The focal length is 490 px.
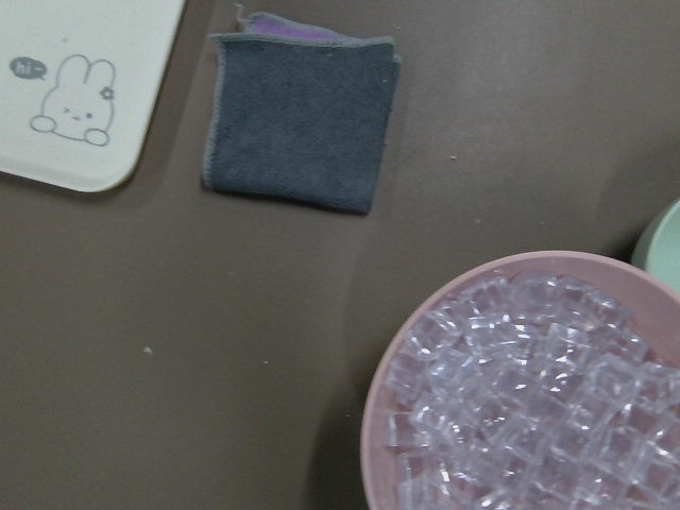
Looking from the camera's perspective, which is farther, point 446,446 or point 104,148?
point 104,148

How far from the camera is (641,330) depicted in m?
0.27

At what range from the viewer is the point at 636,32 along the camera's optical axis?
0.36 meters

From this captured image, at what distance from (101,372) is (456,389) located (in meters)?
0.24

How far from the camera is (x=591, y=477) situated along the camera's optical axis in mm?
271

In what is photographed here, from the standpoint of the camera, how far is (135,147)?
351 mm

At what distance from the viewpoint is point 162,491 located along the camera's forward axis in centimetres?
33.8

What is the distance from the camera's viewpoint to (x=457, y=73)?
1.176 feet

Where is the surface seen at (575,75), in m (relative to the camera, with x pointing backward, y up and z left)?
(-0.359, 0.130, -0.171)

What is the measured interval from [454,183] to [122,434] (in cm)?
29.2

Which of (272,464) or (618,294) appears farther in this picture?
(272,464)

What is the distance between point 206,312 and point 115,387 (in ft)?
0.27

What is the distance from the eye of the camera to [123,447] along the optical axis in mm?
340

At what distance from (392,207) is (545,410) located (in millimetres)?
163

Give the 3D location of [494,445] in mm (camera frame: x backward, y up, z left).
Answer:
(-279, -109, -87)

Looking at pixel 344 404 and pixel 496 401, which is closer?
pixel 496 401

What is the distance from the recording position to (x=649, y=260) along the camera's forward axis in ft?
1.03

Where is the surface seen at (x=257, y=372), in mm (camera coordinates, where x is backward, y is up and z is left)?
(-344, -83, 59)

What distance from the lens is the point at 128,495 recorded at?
0.34 m

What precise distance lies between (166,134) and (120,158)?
3.6 centimetres

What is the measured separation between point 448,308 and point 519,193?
123 mm
